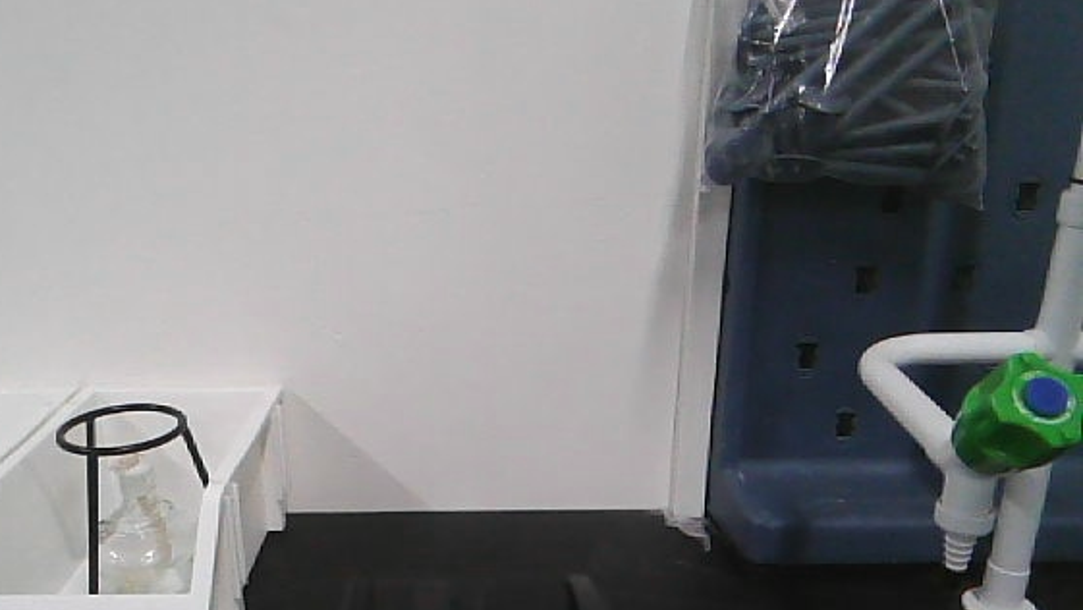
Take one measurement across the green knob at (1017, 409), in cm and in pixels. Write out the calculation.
Physical size ~ 4.7 cm
Edge pixels: (1017, 354), (1017, 470)
Size in the image = 470 - 354 = 116 px
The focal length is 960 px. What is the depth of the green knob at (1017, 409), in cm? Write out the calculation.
Depth = focal length * physical size / size in the image = 960 * 4.7 / 116 = 38.9 cm
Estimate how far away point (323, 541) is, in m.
0.742
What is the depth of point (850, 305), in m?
0.695
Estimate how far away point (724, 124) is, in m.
0.599
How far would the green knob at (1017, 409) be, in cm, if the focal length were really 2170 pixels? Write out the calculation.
Depth = focal length * physical size / size in the image = 2170 * 4.7 / 116 = 87.9 cm
